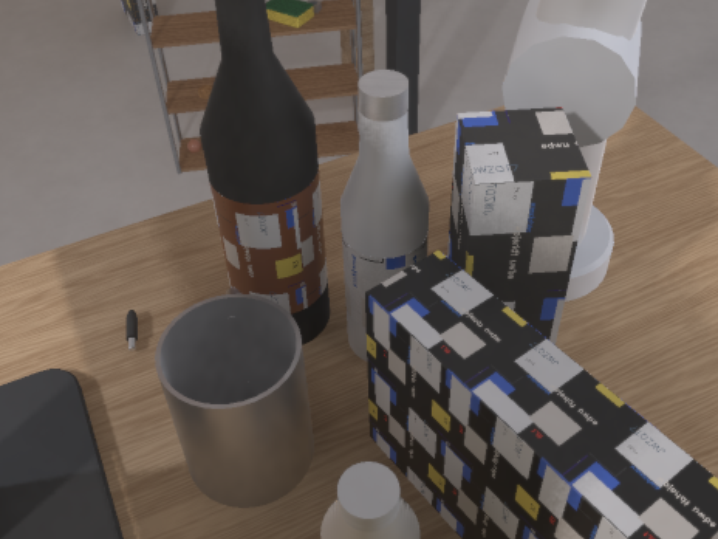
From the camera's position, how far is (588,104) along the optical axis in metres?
0.53

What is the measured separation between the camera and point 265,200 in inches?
20.58

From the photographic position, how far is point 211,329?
53.3 cm

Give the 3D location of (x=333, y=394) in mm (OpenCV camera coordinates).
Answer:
(-19, 92, 601)

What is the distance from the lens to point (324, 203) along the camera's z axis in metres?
0.75

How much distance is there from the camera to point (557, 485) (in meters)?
0.39

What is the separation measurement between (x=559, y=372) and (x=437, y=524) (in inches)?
6.36

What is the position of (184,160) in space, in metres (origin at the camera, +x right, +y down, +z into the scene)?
(-0.510, -0.320, 2.344)

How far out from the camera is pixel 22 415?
0.58 metres

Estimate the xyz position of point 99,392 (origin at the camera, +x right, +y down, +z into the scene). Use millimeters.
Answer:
(-195, 93, 607)

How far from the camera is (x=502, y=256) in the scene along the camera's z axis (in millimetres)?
506

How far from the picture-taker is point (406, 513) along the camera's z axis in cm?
41.0

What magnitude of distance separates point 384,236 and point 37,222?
6.209ft

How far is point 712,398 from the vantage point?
23.19 inches
